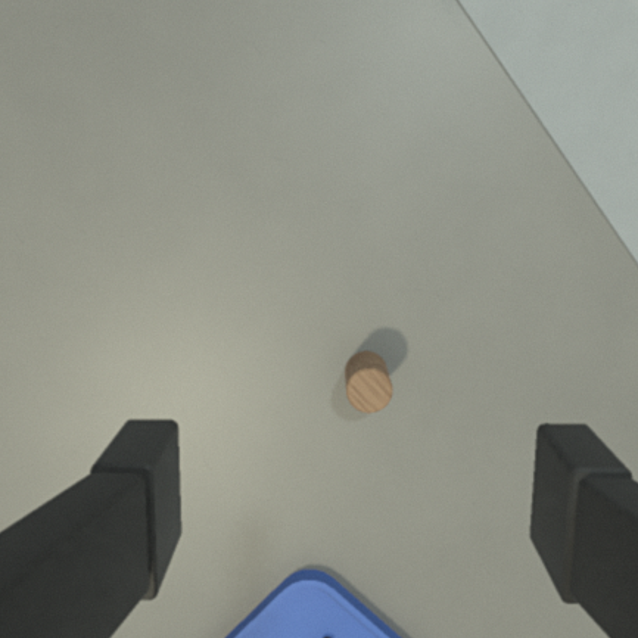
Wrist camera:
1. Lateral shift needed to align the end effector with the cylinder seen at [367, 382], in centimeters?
right: 1.5 centimeters
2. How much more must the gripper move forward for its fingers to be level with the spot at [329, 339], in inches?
about 13.2 inches
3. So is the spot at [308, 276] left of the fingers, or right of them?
left
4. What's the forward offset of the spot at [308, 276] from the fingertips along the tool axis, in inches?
about 13.2 inches
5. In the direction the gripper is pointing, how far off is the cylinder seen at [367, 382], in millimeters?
about 291 millimeters
